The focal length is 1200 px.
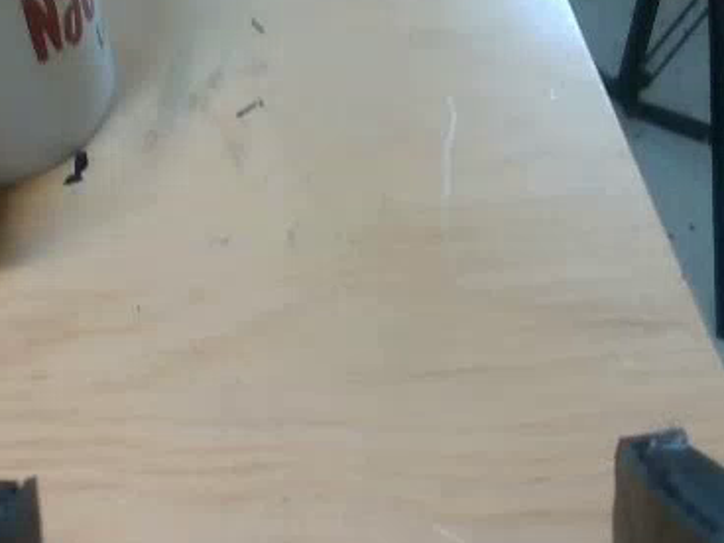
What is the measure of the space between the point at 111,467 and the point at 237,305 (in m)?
0.058

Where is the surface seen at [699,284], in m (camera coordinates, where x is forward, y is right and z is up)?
(1.277, 0.351, -0.013)

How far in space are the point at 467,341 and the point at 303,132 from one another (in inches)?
3.51

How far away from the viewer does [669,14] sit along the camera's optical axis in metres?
1.447

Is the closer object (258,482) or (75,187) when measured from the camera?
(258,482)

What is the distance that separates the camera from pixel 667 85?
1.412 m

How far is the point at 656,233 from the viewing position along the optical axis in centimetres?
34.7

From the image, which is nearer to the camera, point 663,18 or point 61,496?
point 61,496

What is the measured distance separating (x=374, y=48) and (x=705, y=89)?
3.602 ft

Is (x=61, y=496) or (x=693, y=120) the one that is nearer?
(x=61, y=496)

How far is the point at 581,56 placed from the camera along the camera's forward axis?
0.391m

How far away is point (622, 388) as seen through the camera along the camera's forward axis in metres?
0.316

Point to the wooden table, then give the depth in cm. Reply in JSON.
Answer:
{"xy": [323, 294], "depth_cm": 33.3}

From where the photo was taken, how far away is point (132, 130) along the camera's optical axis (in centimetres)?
36.9

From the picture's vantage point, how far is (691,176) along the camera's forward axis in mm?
1367

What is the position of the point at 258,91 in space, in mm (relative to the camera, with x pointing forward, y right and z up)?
(380, -33, 57)

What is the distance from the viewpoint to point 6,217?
1.142 feet

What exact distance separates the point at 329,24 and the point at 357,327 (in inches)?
4.76
